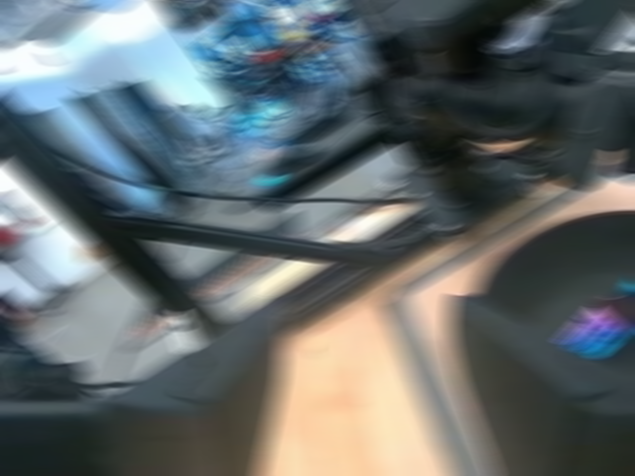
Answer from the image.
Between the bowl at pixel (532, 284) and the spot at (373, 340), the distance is 18 centimetres.
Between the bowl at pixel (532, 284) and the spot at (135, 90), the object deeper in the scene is the spot at (135, 90).
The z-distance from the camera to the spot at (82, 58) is 455 centimetres.
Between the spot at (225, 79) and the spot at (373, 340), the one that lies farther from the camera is the spot at (225, 79).
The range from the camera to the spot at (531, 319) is 31 centimetres.
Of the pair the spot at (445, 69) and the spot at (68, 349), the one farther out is the spot at (68, 349).
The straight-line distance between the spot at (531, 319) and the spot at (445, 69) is 19 centimetres.
